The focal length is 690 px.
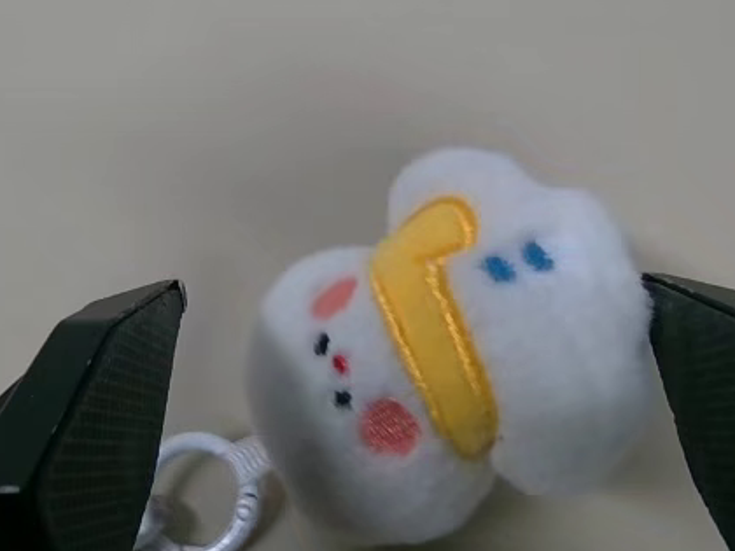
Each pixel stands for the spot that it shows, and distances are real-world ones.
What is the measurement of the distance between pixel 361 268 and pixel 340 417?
2.2 cm

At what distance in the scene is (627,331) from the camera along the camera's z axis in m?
0.095

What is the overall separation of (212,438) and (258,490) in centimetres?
1.1

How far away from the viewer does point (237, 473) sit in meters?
0.114

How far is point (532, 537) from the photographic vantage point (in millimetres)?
108

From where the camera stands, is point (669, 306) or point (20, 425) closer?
point (20, 425)

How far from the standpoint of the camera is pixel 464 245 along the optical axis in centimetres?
9.5

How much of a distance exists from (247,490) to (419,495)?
31mm

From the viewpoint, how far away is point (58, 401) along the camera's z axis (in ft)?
0.215

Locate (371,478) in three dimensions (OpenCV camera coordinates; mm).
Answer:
(1, 28, 96)

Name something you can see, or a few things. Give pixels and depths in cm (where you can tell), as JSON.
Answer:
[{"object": "small white plush charm", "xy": [454, 340], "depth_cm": 9.2}, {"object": "ring", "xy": [202, 508]}]

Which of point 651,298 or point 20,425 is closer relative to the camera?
point 20,425

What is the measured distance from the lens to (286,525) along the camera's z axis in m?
0.113

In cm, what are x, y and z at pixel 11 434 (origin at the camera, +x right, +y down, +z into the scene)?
(-3.3, 1.5, 6.3)

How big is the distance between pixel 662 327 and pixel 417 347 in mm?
33

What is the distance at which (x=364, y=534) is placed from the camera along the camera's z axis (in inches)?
3.95

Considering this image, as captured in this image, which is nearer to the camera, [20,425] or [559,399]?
[20,425]

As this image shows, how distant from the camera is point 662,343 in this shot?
0.309 feet
